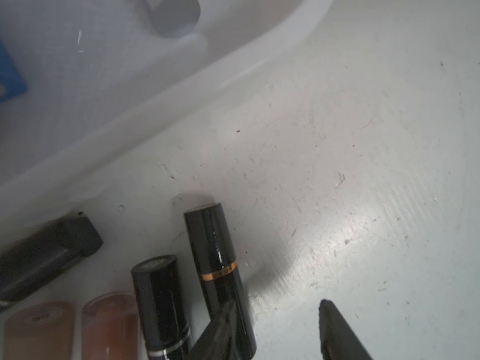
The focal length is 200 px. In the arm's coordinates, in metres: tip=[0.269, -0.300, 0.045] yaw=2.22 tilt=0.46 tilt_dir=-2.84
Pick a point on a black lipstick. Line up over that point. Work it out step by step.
Black lipstick: at (220, 272)
Going straight down, the gripper lands at: (259, 276)
Error right in the picture ~ -0.022 m
Error up in the picture ~ 0.011 m
Picture right, in the arm's axes = (cos(yaw), sin(yaw)) = (cos(2.22), sin(2.22)) = (-0.605, 0.797)
Picture up, in the arm's axes = (-sin(yaw), cos(yaw)) = (-0.797, -0.605)
Move = error right * picture right + error up * picture up = -0.022 * (-0.605, 0.797) + 0.011 * (-0.797, -0.605) = (0.005, -0.024) m
Target = tip + move = (0.269, -0.300) + (0.005, -0.024) = (0.274, -0.324) m
Distance to move = sqrt(0.005**2 + (-0.024)**2) = 0.025 m
Lined up before moving (within 0.02 m)? 0.025 >= 0.02, so no
